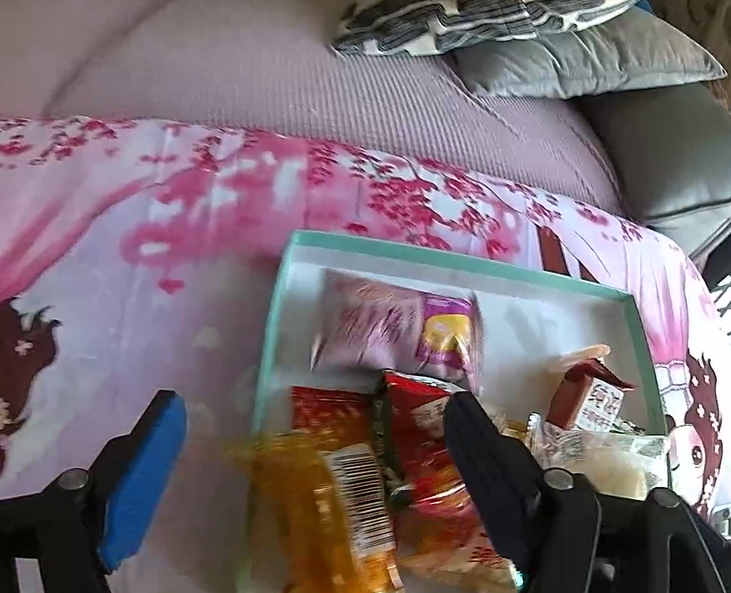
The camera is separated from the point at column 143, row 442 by 8.3 centimeters.
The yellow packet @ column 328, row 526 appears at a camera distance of 14.4 centimeters.
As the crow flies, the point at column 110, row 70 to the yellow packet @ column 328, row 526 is 50.1 centimeters.
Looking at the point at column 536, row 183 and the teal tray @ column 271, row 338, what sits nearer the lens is the teal tray @ column 271, row 338.
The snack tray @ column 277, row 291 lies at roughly 22.6 centimeters from the camera.
